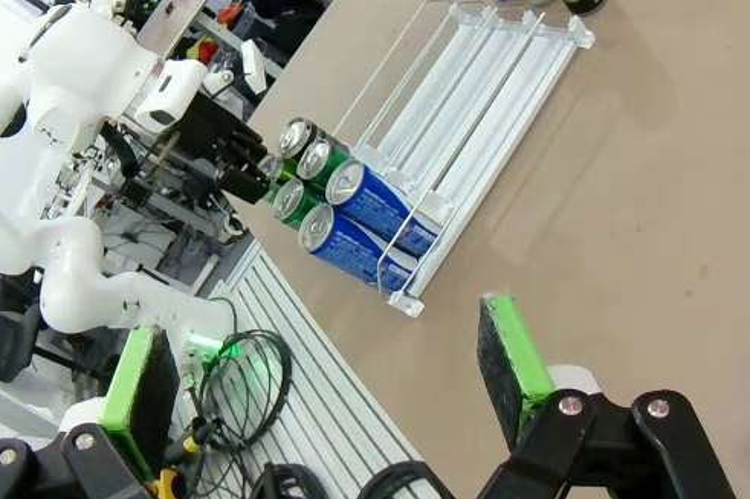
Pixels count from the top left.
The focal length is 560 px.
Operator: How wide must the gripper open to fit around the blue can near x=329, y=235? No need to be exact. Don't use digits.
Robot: Forty-six millimetres
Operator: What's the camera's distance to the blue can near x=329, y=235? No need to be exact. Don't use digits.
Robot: Five hundred twenty-eight millimetres
